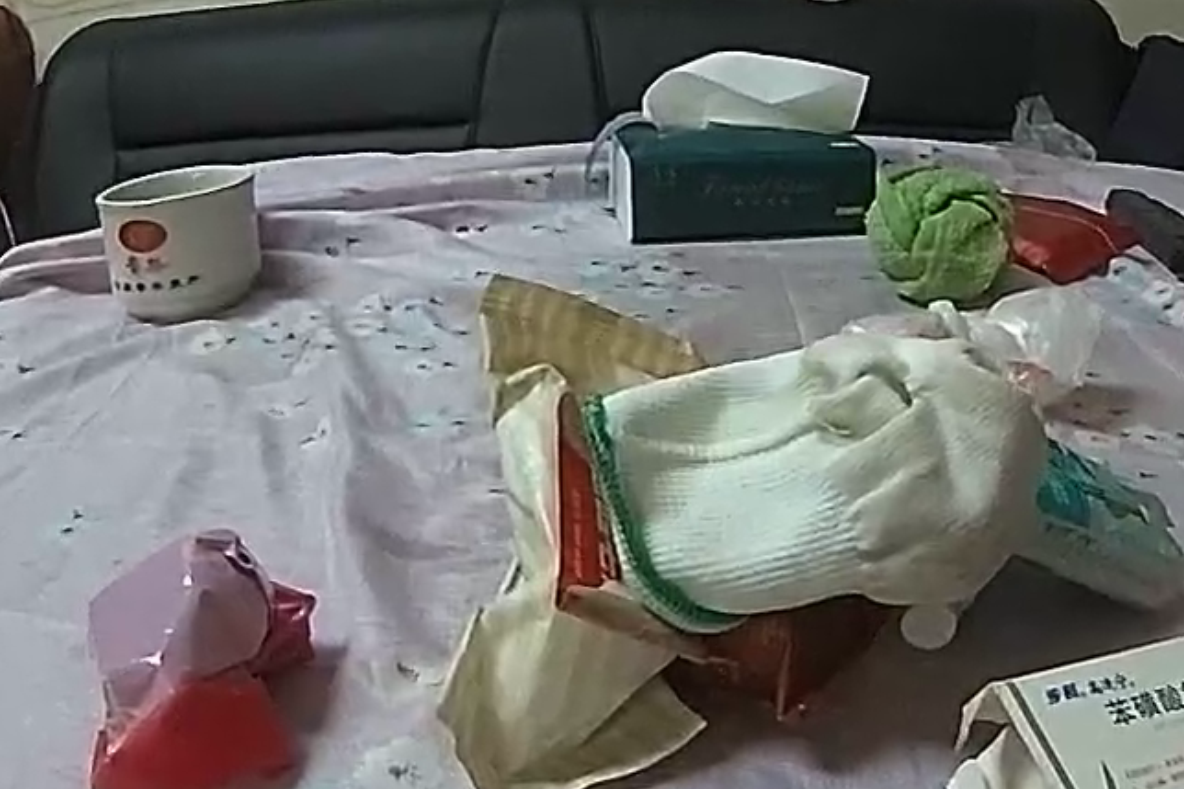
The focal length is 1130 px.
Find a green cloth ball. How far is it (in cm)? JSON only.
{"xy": [936, 228], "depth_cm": 53.1}
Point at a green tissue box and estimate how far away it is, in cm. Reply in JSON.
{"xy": [743, 170], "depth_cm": 62.2}
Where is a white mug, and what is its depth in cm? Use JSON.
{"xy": [181, 241], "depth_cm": 51.7}
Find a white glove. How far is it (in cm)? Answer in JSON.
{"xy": [828, 466], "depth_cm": 23.7}
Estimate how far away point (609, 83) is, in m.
1.603
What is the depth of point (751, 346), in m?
0.494
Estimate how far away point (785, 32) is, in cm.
158.9
